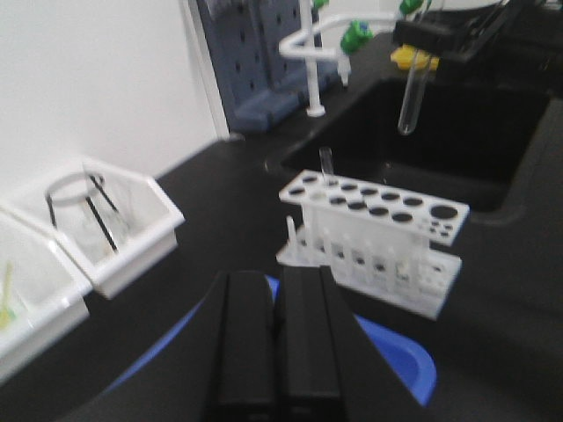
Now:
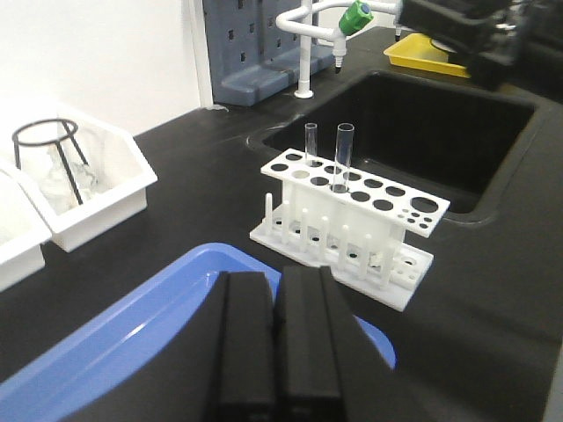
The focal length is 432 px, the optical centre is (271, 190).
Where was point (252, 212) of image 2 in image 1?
[276, 236]
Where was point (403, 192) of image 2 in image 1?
[421, 202]
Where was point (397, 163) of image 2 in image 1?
[419, 164]
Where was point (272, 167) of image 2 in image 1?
[290, 193]
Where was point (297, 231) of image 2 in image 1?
[322, 250]
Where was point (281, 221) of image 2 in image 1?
[306, 242]
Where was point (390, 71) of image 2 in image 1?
[399, 75]
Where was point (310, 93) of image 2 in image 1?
[322, 110]
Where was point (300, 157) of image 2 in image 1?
[316, 179]
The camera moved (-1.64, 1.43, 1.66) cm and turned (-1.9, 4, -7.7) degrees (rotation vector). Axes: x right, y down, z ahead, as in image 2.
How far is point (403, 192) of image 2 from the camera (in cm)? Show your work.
Same point in image 1: (421, 202)
Lens distortion: small
With the camera's turn undone = (421, 202) rotated by (1.9, -4, 7.7) degrees = (386, 205)
Parallax in x = 386 - 403 = -17 px
Pixels from centre = 386 - 271 = 115 px
Depth = (focal length * move right - pixels from centre * move ahead) / parallax = (432 * (-1.64) - 115 * 1.66) / (-17) = (-708.48 - 190.9) / (-17) = -899.38 / (-17) = 52.9 cm
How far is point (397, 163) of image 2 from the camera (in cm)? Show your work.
Same point in image 1: (419, 164)
Lens distortion: small
With the camera's turn undone = (419, 164) rotated by (1.9, -4, 7.7) degrees = (389, 168)
Parallax in x = 389 - 397 = -8 px, too small to triangulate
Depth ≈ 116.7 cm
